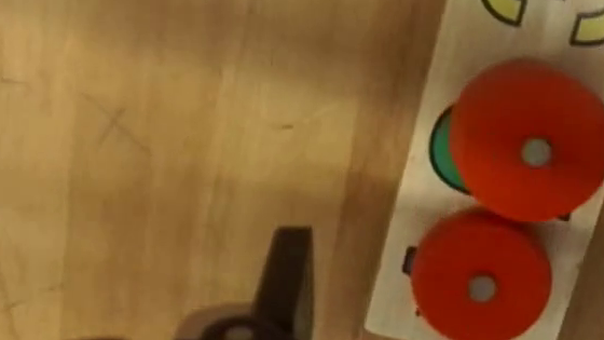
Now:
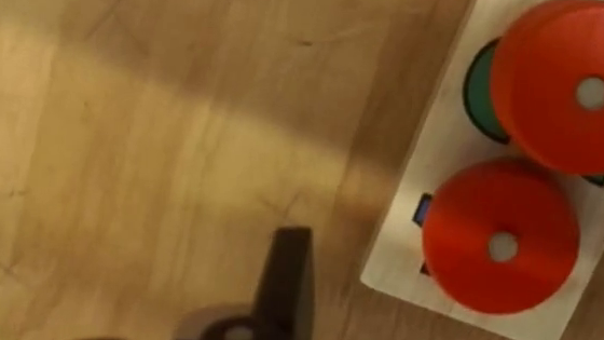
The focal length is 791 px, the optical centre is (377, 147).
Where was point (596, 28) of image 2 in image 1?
[532, 91]
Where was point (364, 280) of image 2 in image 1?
[368, 327]
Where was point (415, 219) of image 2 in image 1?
[404, 270]
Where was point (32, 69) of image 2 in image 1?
[54, 181]
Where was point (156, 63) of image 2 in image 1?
[159, 161]
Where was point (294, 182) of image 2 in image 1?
hidden
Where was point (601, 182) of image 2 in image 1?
[564, 218]
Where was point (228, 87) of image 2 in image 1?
[224, 174]
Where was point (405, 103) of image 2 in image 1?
[381, 166]
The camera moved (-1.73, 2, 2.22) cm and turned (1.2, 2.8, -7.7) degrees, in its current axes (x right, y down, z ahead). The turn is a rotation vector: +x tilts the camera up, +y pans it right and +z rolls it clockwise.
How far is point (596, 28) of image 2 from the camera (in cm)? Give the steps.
Match in image 1: (532, 91)
Lens distortion: small
Without the rotation = (532, 91) rotated by (-1.2, -2.8, 7.7) degrees = (497, 126)
Disparity in x = 497 - 596 = -99 px
Pixels from centre = 497 - 377 = 120 px
Depth = (focal length × move right - pixels from centre × move ahead) / disparity = (791 × (-1.73) - 120 × 2.22) / (-99) = (-1368.43 - 266.4) / (-99) = -1634.83 / (-99) = 16.5 cm
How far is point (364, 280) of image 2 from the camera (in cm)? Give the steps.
Match in image 1: (368, 327)
Lens distortion: small
Without the rotation = (368, 327) rotated by (-1.2, -2.8, 7.7) degrees = (304, 339)
Disparity in x = 304 - 364 = -60 px
Pixels from centre = 304 - 377 = -73 px
Depth = (focal length × move right - pixels from centre × move ahead) / disparity = (791 × (-1.73) - (-73) × 2.22) / (-60) = (-1368.43 - (-162.06)) / (-60) = -1206.37 / (-60) = 20.1 cm
